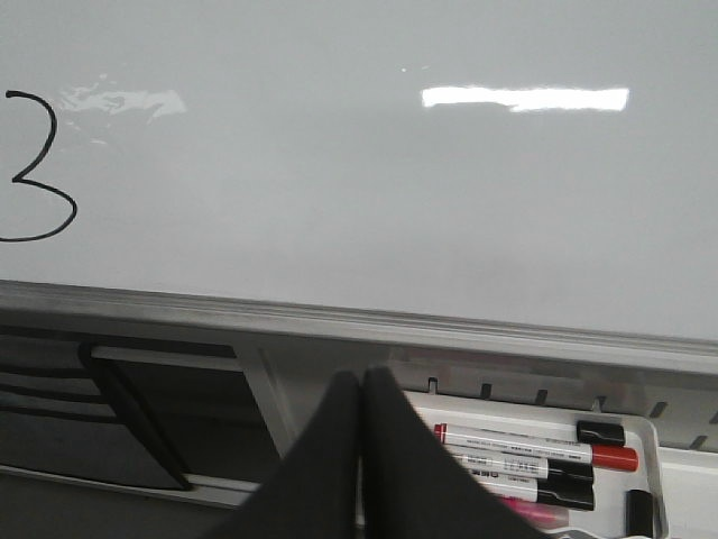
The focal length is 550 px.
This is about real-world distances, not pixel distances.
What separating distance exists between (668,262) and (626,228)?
2.7cm

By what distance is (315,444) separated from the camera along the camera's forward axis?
0.271ft

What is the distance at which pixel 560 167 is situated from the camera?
0.896 feet

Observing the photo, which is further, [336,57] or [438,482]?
[336,57]

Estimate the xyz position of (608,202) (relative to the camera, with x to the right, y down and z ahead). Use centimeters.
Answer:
(12.1, -2.7, 27.3)

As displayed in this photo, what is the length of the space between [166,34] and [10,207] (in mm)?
150

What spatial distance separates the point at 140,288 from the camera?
0.339 metres

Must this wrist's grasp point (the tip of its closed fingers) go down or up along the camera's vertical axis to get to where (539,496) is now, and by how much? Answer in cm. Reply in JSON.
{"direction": "down", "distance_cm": 13.3}

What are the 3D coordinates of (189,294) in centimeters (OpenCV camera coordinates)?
(-10.6, 2.2, 33.4)

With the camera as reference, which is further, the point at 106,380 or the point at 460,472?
the point at 106,380

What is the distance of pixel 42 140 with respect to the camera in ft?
1.067

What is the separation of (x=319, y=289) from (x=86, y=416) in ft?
1.138

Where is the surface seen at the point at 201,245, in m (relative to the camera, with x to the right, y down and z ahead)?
(-0.095, -0.007, 0.323)

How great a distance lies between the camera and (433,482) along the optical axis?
0.073 meters

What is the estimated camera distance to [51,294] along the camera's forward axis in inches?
13.76

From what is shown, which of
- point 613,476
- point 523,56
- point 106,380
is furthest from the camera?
point 106,380

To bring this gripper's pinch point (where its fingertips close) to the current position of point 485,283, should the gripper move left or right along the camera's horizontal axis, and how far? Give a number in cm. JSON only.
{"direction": "right", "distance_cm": 6.5}

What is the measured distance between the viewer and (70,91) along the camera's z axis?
0.314 meters

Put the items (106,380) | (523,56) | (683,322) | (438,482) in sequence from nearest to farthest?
(438,482), (523,56), (683,322), (106,380)

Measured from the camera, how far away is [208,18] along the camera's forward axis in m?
0.287

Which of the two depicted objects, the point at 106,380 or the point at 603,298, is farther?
the point at 106,380

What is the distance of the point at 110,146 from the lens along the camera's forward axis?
0.318m

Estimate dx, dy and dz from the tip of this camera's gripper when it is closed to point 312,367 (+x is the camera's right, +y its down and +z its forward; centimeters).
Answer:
(-4.0, 5.3, 30.8)

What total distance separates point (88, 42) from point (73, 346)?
0.259m

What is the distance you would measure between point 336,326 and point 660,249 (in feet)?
0.571

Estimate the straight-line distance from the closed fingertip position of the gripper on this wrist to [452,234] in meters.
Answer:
0.187

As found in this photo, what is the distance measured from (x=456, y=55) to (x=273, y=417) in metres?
0.343
